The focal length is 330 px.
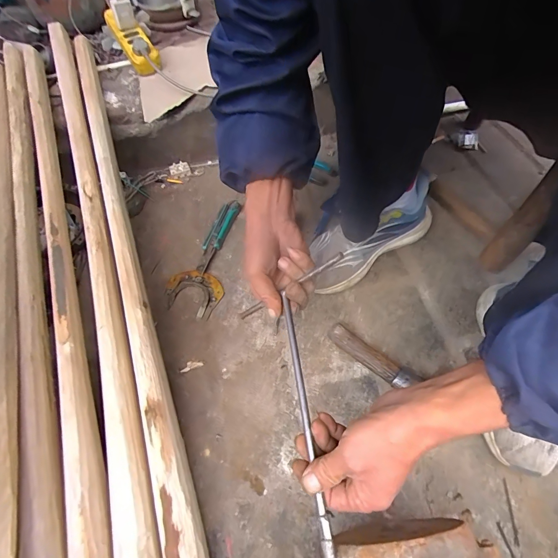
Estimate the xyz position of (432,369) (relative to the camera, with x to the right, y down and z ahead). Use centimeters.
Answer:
(23.7, 13.9, 51.4)

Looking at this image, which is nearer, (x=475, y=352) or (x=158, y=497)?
(x=158, y=497)

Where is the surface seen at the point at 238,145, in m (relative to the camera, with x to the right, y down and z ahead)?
(-0.051, -0.166, 0.416)

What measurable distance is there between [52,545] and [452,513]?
0.470m

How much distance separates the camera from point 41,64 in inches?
27.78

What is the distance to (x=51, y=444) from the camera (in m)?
0.423

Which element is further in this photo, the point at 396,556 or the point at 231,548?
the point at 231,548

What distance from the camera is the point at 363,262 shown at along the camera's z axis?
57.9 cm

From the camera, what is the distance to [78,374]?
458 mm

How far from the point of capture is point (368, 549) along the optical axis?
0.281m

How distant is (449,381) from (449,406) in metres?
0.025

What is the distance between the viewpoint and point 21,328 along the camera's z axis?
18.43 inches

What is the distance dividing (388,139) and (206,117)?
0.497 m

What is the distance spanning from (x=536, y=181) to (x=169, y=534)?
0.931 metres

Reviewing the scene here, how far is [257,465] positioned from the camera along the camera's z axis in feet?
1.489

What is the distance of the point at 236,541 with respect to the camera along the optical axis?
41.0 cm

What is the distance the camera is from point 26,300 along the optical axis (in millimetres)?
491

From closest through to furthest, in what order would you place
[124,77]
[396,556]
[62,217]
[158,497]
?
[396,556] → [158,497] → [62,217] → [124,77]

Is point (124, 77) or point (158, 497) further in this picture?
point (124, 77)

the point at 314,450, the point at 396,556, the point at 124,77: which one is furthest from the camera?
the point at 124,77

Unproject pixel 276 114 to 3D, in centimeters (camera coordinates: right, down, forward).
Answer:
(-0.3, -20.4, 41.4)

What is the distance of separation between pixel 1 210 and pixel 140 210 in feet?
0.800

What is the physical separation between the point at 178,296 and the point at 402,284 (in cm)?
40.2
